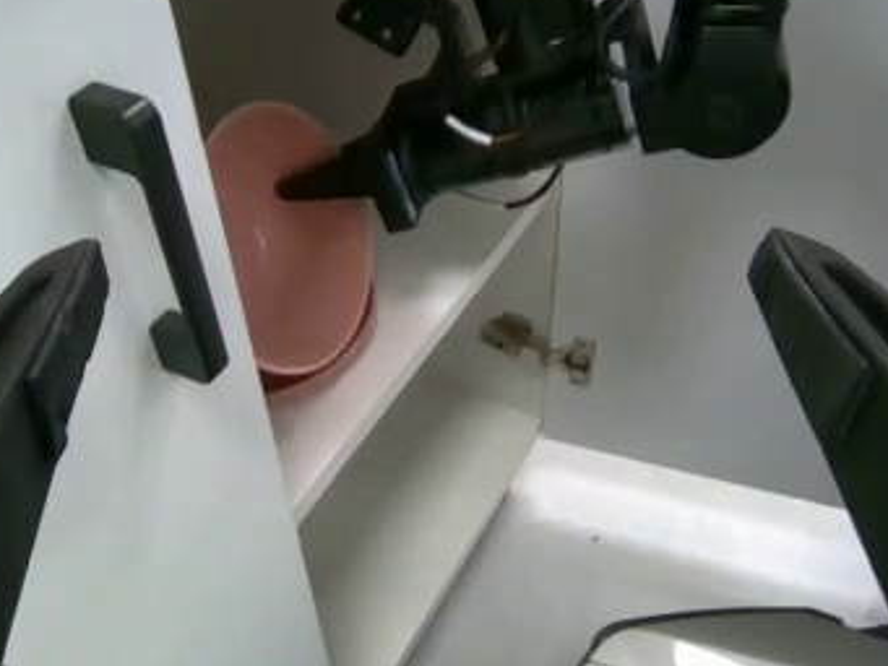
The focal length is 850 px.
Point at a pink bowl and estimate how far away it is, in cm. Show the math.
Pixel: (300, 243)
Endpoints: (268, 105), (330, 364)
Size in the image = √((330 - 268)² + (364 - 105)²) = 266 px
Physical size ≈ 15.0 cm
Distance = focal length · physical size / size in the image = 850 · 15.0 / 266 = 47.9 cm
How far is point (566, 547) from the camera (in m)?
0.866
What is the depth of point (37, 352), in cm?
10.1
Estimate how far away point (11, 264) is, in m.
0.223
